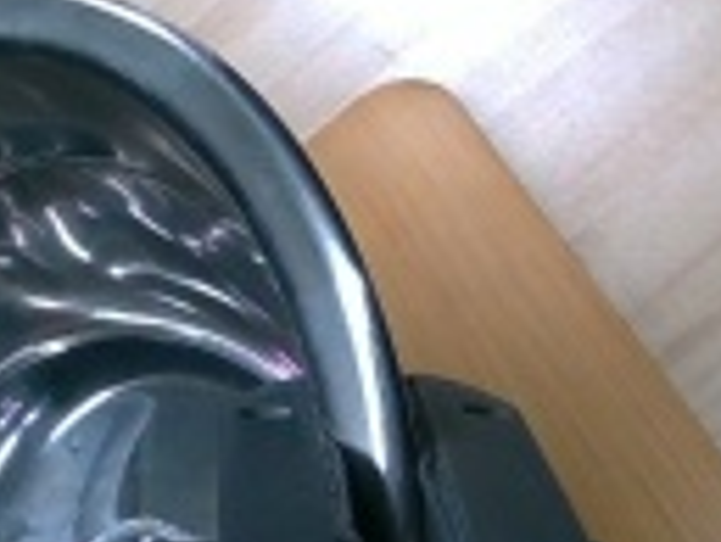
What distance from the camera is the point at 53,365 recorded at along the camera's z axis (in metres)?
0.18

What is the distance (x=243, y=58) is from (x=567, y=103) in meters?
0.07

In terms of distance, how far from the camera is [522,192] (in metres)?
0.17

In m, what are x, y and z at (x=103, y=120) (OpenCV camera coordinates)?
(-0.033, -0.019, 0.156)

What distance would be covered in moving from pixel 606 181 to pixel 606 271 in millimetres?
14

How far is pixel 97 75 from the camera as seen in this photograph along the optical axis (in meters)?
0.14

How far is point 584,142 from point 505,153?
0.01 m

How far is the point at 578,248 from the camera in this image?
0.17 m

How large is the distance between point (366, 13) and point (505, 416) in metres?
0.12

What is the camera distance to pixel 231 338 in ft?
0.54

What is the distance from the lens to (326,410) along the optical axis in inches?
3.74

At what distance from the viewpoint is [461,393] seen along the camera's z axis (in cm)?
11.3

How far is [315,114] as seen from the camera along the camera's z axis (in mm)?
208

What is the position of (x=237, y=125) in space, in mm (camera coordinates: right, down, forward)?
(-11, -13, 111)

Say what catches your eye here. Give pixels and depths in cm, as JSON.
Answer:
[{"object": "wooden coaster", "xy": [561, 349], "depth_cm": 15.5}]
